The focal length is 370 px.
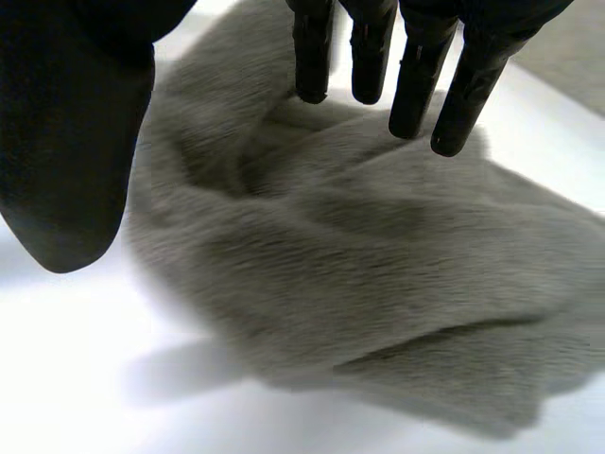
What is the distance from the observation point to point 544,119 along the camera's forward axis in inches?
22.22

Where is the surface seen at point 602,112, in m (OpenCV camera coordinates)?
(0.528, -0.194, 0.642)

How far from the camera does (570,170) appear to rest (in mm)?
452

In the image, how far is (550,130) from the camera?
0.539 metres

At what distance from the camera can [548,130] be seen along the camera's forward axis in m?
0.537

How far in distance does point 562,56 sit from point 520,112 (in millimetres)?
245

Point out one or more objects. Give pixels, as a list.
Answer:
- towel (359, 275)

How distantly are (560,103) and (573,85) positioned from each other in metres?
0.073

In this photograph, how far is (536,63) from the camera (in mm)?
733

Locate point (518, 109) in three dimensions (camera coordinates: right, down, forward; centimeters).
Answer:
(33.8, -17.7, 57.0)

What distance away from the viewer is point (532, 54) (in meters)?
0.737

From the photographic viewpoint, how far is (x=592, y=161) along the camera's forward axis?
489 mm

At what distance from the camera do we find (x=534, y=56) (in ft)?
2.413
